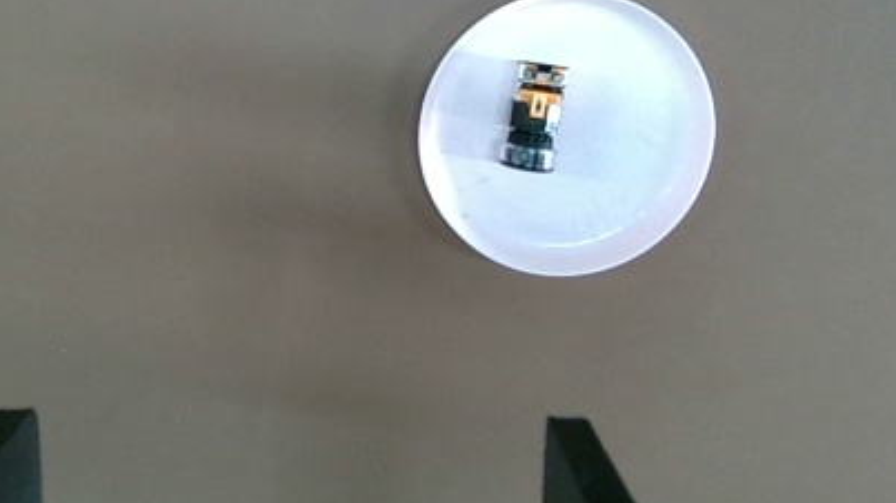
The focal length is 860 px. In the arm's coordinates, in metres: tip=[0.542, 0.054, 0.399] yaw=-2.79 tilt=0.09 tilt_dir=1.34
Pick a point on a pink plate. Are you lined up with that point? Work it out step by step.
Pink plate: at (619, 221)
Going straight down, the gripper lands at: (365, 94)
Offset right in the picture ≈ 0.166 m
Offset up in the picture ≈ -0.085 m
Picture right, in the arm's axes = (cos(yaw), sin(yaw)) = (cos(-2.79), sin(-2.79)) = (-0.939, -0.344)
Picture up, in the arm's axes = (-sin(yaw), cos(yaw)) = (0.344, -0.939)
Move = offset right × picture right + offset up × picture up = 0.166 × (-0.939, -0.344) + (-0.085) × (0.344, -0.939) = (-0.185, 0.023) m
New position = tip + move = (0.542, 0.054) + (-0.185, 0.023) = (0.357, 0.077) m
Length of the move = √((-0.185)² + 0.023²) = 0.186 m
Lined up (within 0.02 m)? 0.186 ≥ 0.02, so no
